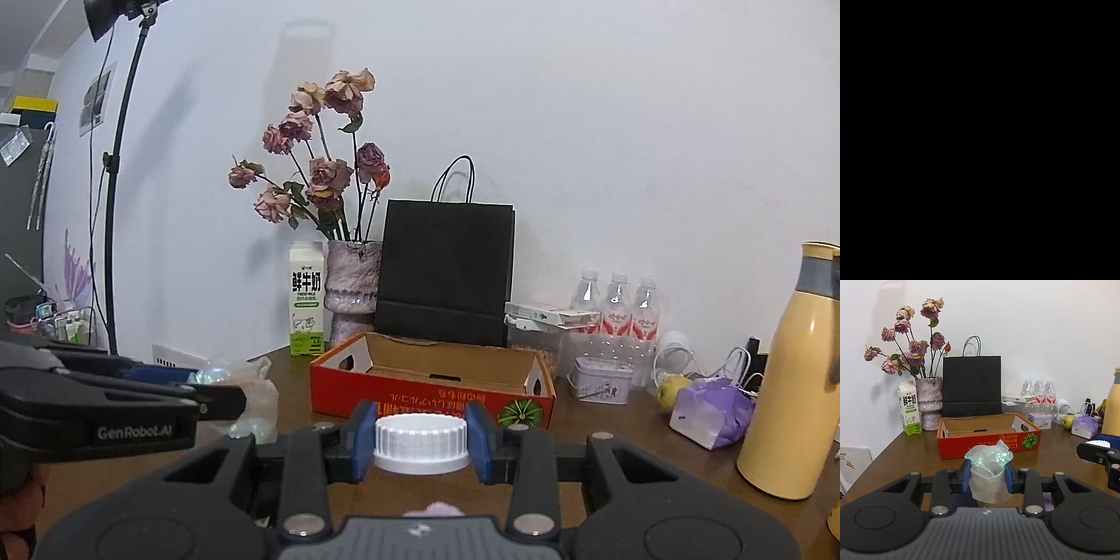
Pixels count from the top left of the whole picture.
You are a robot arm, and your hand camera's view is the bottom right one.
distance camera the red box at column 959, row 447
approx. 0.460 m
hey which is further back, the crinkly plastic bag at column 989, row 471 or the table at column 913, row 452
the table
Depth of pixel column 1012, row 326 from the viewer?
approx. 0.703 m
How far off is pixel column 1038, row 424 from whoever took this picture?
approx. 0.694 m
